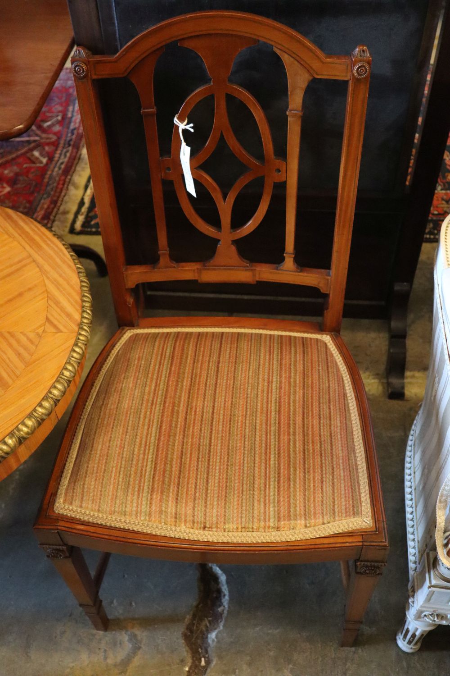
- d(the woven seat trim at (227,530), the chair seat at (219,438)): 0.14 meters
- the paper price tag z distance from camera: 1.43 meters
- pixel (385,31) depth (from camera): 1.58 meters
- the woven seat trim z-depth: 1.32 meters
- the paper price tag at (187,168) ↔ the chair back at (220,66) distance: 0.16 meters
